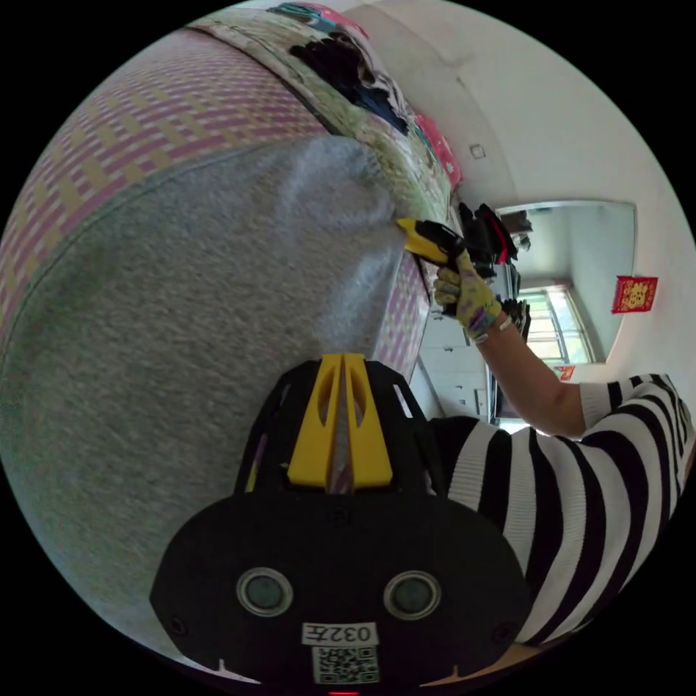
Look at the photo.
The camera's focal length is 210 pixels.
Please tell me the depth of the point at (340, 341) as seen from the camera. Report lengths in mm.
217 mm

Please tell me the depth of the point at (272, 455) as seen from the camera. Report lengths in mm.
65 mm

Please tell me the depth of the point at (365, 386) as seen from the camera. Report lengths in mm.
96 mm

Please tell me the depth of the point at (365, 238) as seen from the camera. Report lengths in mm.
269 mm

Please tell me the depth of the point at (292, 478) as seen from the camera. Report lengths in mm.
59 mm

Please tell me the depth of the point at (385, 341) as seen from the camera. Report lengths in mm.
295 mm

